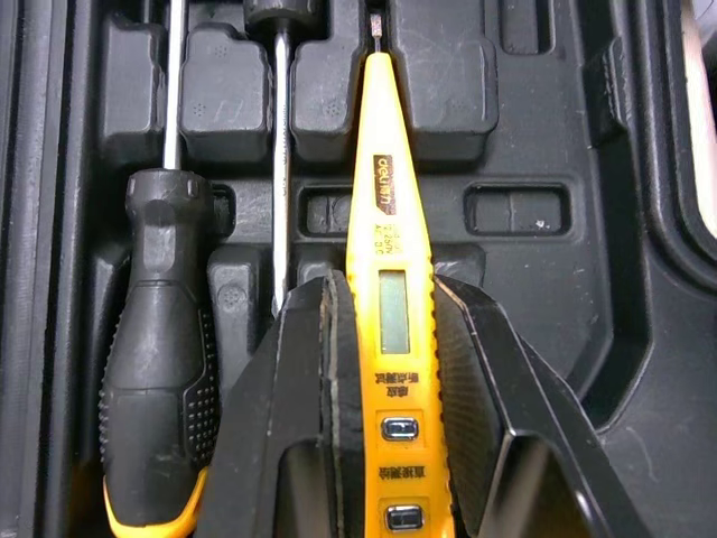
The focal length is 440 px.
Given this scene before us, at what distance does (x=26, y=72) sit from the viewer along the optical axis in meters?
0.10

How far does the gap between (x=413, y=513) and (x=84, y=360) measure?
8.1 centimetres

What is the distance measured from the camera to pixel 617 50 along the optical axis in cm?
10.8

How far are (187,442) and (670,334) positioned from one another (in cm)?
11.3

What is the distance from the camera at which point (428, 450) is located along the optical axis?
8.3cm

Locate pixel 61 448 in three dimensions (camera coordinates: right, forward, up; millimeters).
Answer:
(-67, 98, -41)

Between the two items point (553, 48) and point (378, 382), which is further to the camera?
point (553, 48)

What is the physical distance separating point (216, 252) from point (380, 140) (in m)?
0.05

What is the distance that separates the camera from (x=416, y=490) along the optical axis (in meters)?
0.08

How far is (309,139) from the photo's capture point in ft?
0.35

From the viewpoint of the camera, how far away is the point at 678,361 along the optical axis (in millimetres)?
103

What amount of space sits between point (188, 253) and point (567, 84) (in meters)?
0.11

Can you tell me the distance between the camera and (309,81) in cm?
10.8

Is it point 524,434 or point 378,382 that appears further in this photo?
point 378,382

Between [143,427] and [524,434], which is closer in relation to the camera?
[524,434]

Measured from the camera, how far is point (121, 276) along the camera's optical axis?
0.11 metres

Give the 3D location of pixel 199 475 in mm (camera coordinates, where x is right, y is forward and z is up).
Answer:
(-34, 94, -45)

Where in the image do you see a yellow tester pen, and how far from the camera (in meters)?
(387, 257), 0.093 meters
